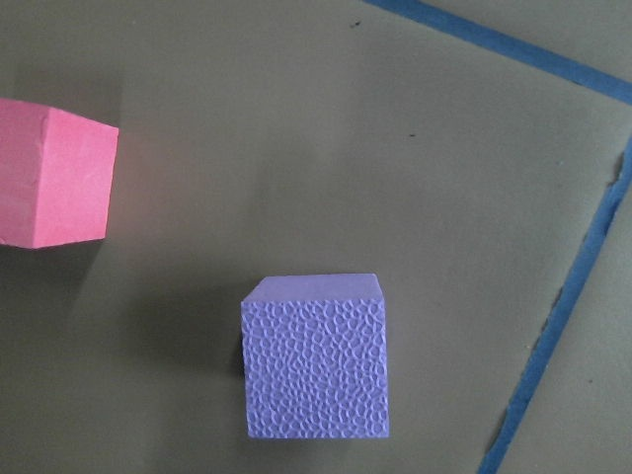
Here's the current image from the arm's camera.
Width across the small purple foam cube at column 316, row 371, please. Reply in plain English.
Close to 6.2 centimetres.
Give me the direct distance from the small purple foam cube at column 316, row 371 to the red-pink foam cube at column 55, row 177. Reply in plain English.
Looks like 14.5 centimetres.
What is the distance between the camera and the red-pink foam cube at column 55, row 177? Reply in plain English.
20.5 centimetres or so.
